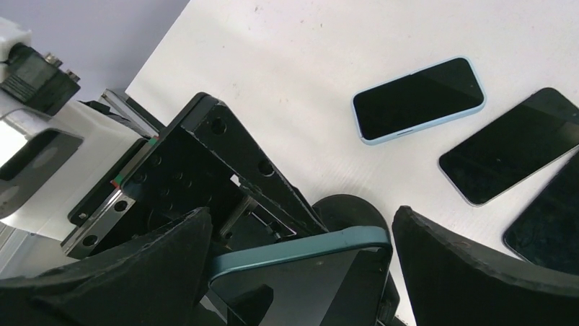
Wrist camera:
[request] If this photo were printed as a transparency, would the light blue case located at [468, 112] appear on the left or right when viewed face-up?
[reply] right
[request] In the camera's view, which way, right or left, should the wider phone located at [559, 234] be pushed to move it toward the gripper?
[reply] left
